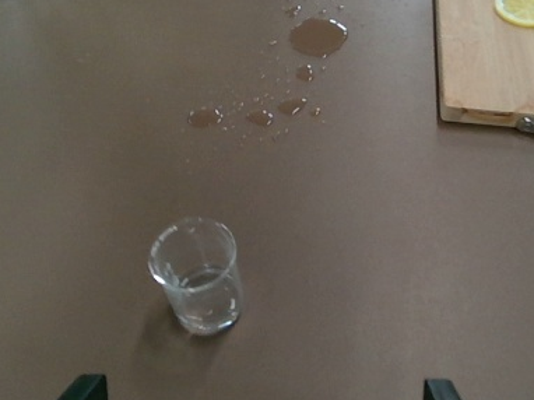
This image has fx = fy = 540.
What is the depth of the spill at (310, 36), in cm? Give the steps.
Actual size ≈ 5.4 cm
Opposite edges: (290, 34), (345, 40)
Size in the image = sqrt((345 - 290)^2 + (40 - 34)^2) = 55 px
Depth = focal length * actual size / size in the image = 540 * 5.4 / 55 = 53.0 cm
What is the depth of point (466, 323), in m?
0.335
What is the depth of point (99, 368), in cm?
32.1
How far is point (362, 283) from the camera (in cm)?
35.4
